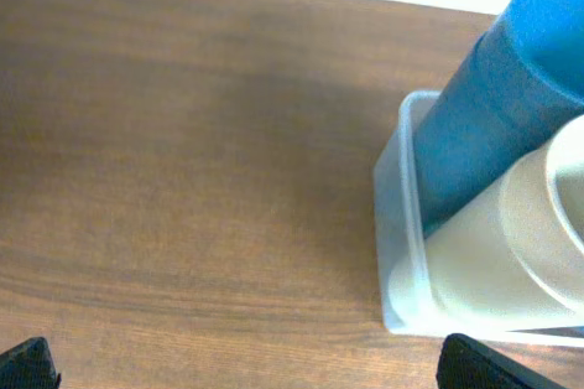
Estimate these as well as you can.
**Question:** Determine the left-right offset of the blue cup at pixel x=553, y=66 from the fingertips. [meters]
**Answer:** 0.20 to the right

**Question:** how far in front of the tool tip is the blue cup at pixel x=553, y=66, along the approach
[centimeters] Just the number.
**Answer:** 20

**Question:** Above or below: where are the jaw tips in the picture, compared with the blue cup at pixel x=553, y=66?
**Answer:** below

